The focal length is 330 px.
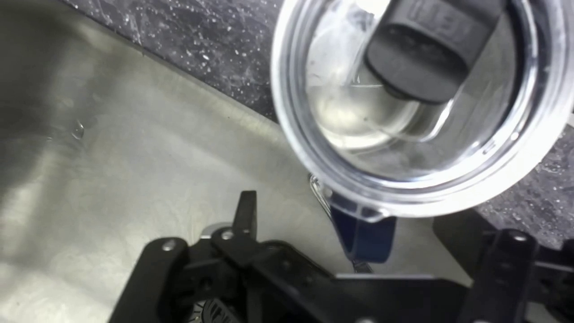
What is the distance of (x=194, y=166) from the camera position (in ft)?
1.16

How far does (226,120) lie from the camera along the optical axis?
1.117 ft

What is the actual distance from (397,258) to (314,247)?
9.3cm

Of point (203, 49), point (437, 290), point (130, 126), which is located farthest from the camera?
point (130, 126)

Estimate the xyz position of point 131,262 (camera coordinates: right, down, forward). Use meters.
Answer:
(-0.180, 0.115, 0.381)

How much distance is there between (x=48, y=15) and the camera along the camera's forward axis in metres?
0.30

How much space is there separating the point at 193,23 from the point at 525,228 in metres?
0.24

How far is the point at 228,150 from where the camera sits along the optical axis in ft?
1.14

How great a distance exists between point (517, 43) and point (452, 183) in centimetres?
5.0

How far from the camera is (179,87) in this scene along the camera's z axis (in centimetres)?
33.4

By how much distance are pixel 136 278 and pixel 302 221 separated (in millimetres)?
281

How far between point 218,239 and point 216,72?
11.6 cm

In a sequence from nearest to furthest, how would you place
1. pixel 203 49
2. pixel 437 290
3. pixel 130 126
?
pixel 437 290 → pixel 203 49 → pixel 130 126

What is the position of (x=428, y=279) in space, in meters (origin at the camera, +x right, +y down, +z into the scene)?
(0.041, 0.034, 0.096)

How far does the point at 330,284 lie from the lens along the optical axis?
8.3 cm

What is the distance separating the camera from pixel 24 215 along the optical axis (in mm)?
367

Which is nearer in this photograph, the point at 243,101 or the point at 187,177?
the point at 243,101

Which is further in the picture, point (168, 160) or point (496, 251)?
point (168, 160)

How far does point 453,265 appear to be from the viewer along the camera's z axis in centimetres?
36.8

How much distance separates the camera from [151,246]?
0.11 metres

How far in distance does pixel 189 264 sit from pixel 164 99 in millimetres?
269

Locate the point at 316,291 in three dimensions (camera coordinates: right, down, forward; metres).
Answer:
(0.007, 0.031, 0.080)

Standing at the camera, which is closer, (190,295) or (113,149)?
(190,295)
